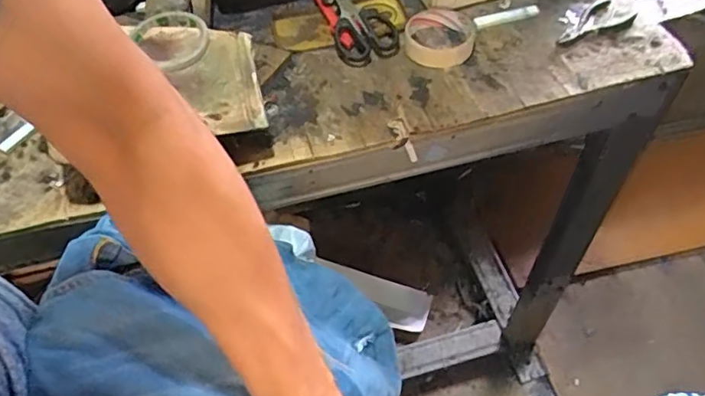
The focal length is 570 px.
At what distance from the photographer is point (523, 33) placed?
67.8 cm

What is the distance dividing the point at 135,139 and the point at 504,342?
113.5 cm

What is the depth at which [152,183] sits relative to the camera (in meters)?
0.310

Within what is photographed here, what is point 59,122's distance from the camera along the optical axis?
28.4cm

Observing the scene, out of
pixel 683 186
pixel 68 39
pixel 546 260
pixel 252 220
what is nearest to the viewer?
pixel 68 39

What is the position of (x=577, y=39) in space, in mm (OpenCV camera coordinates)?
(262, -185, 663)

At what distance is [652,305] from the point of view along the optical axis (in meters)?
1.354

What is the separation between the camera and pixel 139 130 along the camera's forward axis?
298mm

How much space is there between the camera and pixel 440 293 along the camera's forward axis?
1378 mm

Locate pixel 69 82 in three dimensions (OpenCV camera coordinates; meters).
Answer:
(-0.135, -0.055, 0.267)

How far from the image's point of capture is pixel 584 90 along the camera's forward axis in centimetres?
62.8

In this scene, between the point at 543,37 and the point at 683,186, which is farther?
the point at 683,186

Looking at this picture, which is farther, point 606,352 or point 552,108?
point 606,352

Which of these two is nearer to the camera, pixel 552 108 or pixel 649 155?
pixel 552 108

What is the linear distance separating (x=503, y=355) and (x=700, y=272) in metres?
0.559

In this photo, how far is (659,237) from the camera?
1448 millimetres

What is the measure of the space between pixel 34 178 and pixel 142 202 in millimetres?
359

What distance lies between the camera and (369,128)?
605 millimetres

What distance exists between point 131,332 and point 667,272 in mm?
1356

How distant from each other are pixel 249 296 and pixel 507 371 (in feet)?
3.495

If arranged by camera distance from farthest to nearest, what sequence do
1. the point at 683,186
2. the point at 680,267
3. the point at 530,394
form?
the point at 683,186 → the point at 680,267 → the point at 530,394

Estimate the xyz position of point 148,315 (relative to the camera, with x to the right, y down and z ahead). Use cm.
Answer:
(-15.0, 8.6, 41.9)

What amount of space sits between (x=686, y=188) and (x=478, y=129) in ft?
3.940
